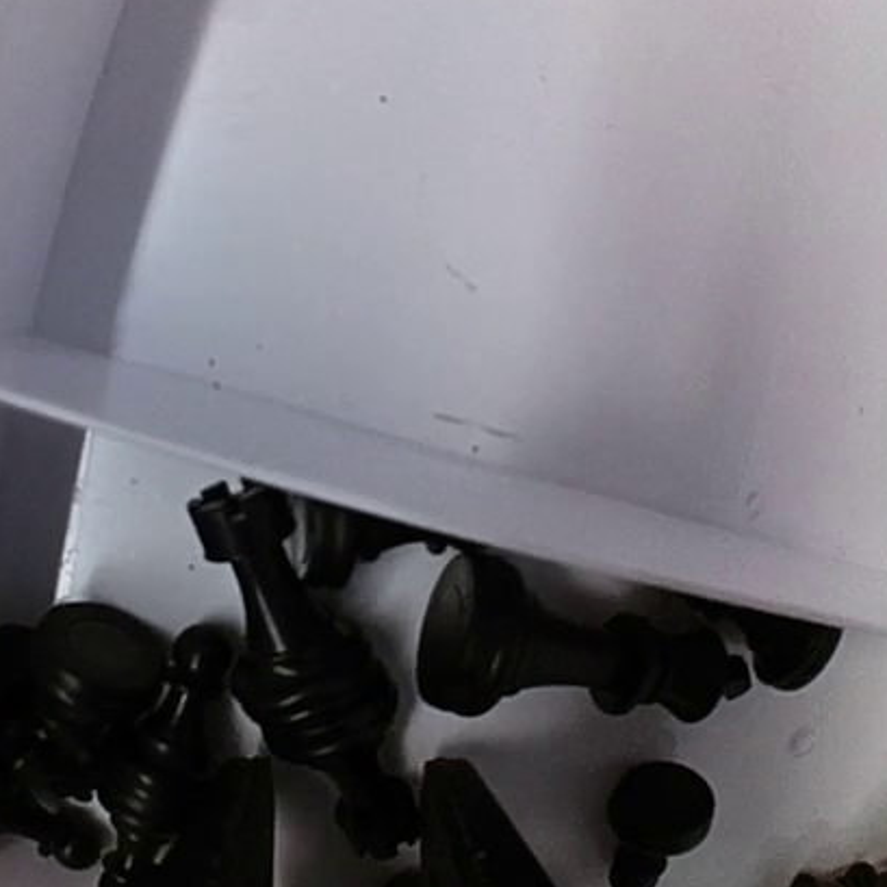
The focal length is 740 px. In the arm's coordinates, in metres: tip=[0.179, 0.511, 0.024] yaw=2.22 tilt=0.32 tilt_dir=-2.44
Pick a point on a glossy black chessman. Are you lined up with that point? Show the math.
Glossy black chessman: pixel (309, 679)
Where the gripper would land: (347, 796)
Error right in the picture ≈ -0.004 m
Error up in the picture ≈ 0.022 m
Picture right, in the arm's axes = (cos(yaw), sin(yaw)) = (cos(2.22), sin(2.22)) = (-0.605, 0.797)
Picture up, in the arm's axes = (-sin(yaw), cos(yaw)) = (-0.797, -0.605)
Move = error right × picture right + error up × picture up = -0.004 × (-0.605, 0.797) + 0.022 × (-0.797, -0.605) = (-0.015, -0.016) m
Target = tip + move = (0.179, 0.511) + (-0.015, -0.016) = (0.164, 0.495) m
Length of the move = √((-0.015)² + (-0.016)²) = 0.022 m
Lined up (within 0.02 m)? 0.022 ≥ 0.02, so no
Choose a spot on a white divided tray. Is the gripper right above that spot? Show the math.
White divided tray: pixel (558, 224)
Where the gripper would land: (347, 796)
Error right in the picture ≈ 0.027 m
Error up in the picture ≈ 0.076 m
Picture right, in the arm's axes = (cos(yaw), sin(yaw)) = (cos(2.22), sin(2.22)) = (-0.605, 0.797)
Picture up, in the arm's axes = (-sin(yaw), cos(yaw)) = (-0.797, -0.605)
Move = error right × picture right + error up × picture up = 0.027 × (-0.605, 0.797) + 0.076 × (-0.797, -0.605) = (-0.077, -0.024) m
Target = tip + move = (0.179, 0.511) + (-0.077, -0.024) = (0.102, 0.487) m
Length of the move = √((-0.077)² + (-0.024)²) = 0.081 m
Lined up (within 0.02 m)? 0.081 ≥ 0.02, so no
